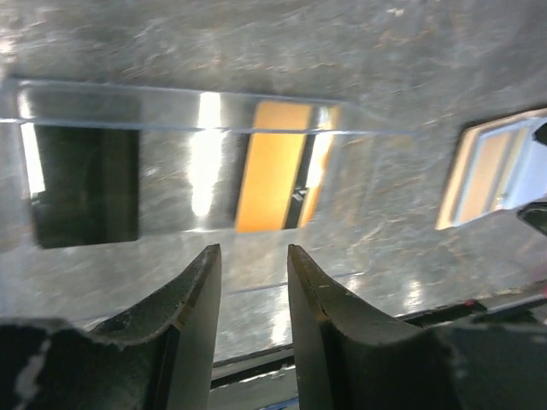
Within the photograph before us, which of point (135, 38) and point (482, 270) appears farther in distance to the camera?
point (482, 270)

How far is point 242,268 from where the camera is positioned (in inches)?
10.97

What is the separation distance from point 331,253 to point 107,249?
0.579ft

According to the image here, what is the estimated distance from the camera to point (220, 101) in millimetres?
208

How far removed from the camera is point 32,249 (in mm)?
202

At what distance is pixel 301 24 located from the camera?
0.21 m

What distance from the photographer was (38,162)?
0.596 ft

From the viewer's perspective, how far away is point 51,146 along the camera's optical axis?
0.18 metres

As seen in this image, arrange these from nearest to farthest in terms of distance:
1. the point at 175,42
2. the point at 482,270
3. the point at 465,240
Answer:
1. the point at 175,42
2. the point at 465,240
3. the point at 482,270

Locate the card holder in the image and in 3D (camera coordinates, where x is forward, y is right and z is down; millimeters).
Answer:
(489, 166), at (341, 195, -34)

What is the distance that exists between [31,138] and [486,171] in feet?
1.16

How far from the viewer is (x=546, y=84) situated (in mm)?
326

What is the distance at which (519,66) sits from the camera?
0.30 meters

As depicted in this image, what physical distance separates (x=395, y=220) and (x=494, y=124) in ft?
0.38

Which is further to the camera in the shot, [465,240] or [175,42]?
[465,240]

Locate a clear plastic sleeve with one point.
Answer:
(182, 120)

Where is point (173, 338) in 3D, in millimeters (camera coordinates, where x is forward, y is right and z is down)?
(63, -17, 23)

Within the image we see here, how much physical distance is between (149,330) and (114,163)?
0.502 ft

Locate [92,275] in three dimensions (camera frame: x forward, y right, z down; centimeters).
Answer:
(22.6, -11.3, 4.4)
